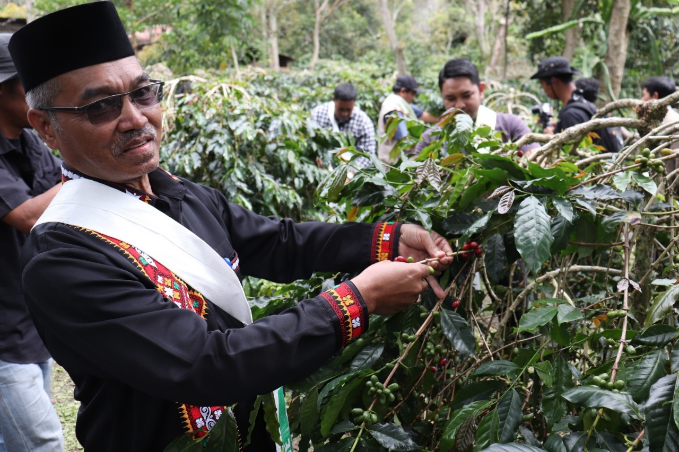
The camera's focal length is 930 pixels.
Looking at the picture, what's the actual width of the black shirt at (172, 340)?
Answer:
around 47 centimetres
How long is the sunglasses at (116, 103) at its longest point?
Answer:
around 18 centimetres
